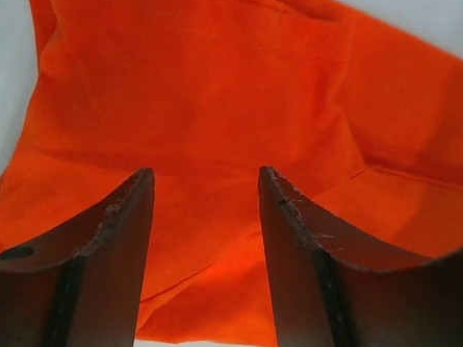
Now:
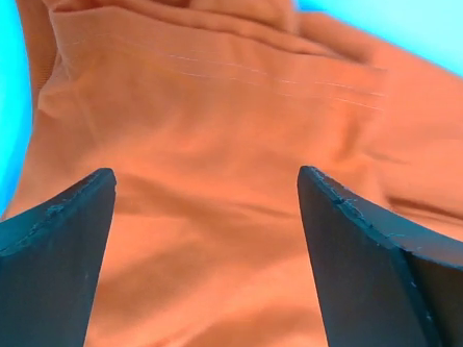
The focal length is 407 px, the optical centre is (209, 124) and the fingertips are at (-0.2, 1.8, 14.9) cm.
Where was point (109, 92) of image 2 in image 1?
[100, 49]
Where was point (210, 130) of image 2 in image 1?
[193, 84]
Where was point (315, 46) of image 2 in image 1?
[282, 5]
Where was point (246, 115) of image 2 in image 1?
[225, 69]
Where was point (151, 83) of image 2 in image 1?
[137, 40]
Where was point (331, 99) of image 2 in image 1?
[301, 55]
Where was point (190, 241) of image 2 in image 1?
[179, 200]
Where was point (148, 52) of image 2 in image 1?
[133, 10]
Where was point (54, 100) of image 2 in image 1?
[53, 60]
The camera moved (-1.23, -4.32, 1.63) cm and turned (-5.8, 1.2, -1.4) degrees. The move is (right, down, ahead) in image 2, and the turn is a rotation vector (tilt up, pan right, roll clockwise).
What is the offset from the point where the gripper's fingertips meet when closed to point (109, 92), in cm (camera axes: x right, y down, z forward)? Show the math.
Match in image 1: (100, 49)
Lens distortion: small
Corrected for the turn = (100, 49) rotated by (5.8, -1.2, 1.4) degrees = (90, 2)
Shift in y = 2 - 92 = -90 px
Pixels from centre = 2 - 124 = -122 px
Depth = (focal length * move down - pixels from centre * move ahead) / shift = (407 * (-4.32) - (-122) * 1.63) / (-90) = (-1758.24 - (-198.86)) / (-90) = -1559.38 / (-90) = 17.3 cm
Right of the camera = (x - centre x) * depth / focal length = (109 - 209) * 17.3 / 407 = -4.3 cm
Down from the camera = (y - centre y) * depth / focal length = (92 - 124) * 17.3 / 407 = -1.4 cm
Offset = (right, down, depth) - fingertips = (-4.3, -1.4, 17.3) - (-0.2, 1.8, 14.9) = (-4.1, -3.2, 2.4) cm
Between the fingers? no
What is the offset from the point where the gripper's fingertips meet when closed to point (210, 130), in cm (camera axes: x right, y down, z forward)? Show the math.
Match in image 1: (193, 84)
Lens distortion: small
Corrected for the turn = (193, 84) rotated by (5.8, -1.2, 1.4) degrees = (186, 41)
Shift in y = 41 - 130 = -89 px
Pixels from centre = 41 - 124 = -83 px
Depth = (focal length * move down - pixels from centre * move ahead) / shift = (407 * (-4.32) - (-83) * 1.63) / (-89) = (-1758.24 - (-135.29)) / (-89) = -1622.95 / (-89) = 18.2 cm
Right of the camera = (x - centre x) * depth / focal length = (210 - 209) * 18.2 / 407 = 0.0 cm
Down from the camera = (y - centre y) * depth / focal length = (130 - 124) * 18.2 / 407 = 0.3 cm
Offset = (right, down, depth) - fingertips = (0.0, 0.3, 18.2) - (-0.2, 1.8, 14.9) = (0.2, -1.5, 3.3) cm
Between the fingers? no
